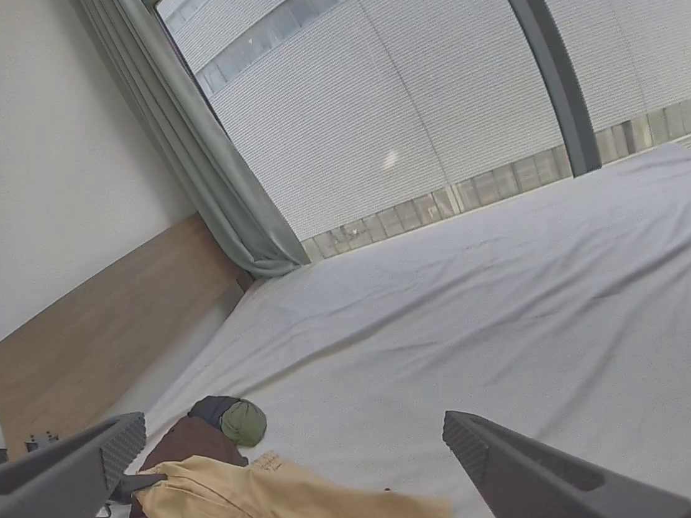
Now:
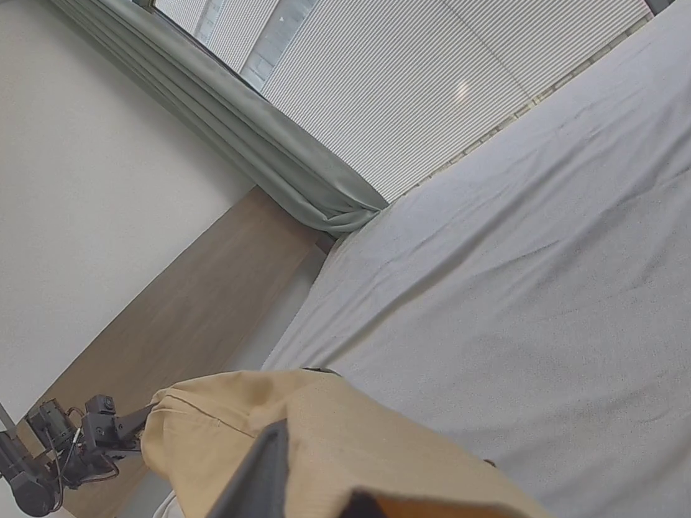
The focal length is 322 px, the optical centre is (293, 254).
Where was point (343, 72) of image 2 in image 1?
[305, 140]
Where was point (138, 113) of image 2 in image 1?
[105, 107]
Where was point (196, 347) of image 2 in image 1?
[114, 355]
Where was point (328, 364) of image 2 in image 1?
[245, 395]
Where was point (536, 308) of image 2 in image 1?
[419, 385]
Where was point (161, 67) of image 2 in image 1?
[143, 72]
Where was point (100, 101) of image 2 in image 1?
[72, 81]
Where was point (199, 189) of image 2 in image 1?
[143, 201]
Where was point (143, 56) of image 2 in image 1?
[129, 53]
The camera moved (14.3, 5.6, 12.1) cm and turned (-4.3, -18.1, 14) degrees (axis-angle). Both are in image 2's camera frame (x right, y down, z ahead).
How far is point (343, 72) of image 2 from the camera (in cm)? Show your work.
Match in image 1: (305, 140)
Lens distortion: too large to triangulate
Depth ≈ 116.6 cm
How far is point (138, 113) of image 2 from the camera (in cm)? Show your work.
Match in image 1: (105, 107)
Lens distortion: too large to triangulate
Depth ≈ 141.6 cm
